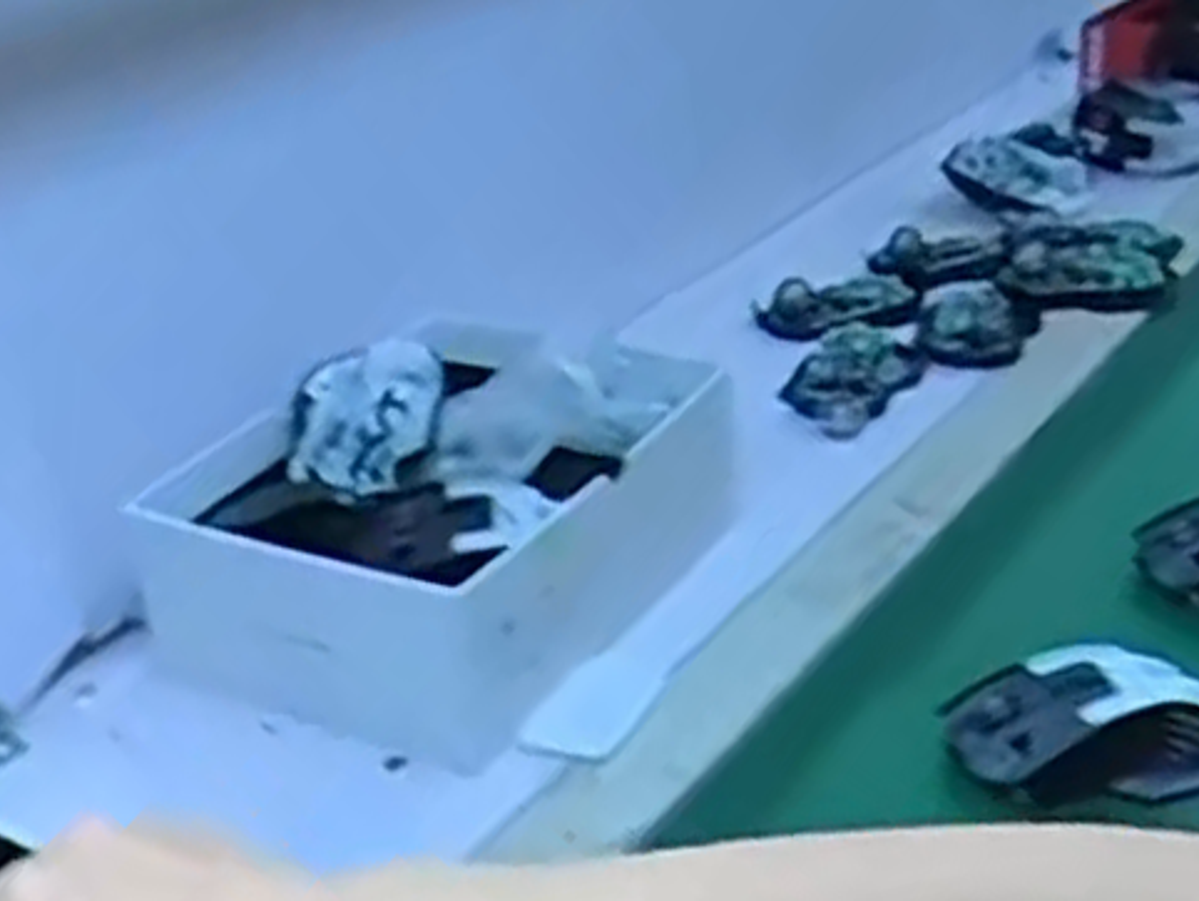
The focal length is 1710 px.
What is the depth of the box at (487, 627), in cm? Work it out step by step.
Endpoints: (148, 623), (731, 519)
Real size ≈ 27.7 cm
Size in the image = √((731 − 148)² + (623 − 519)²) = 592 px
Depth = focal length × real size / size in the image = 1710 × 27.7 / 592 = 80.0 cm
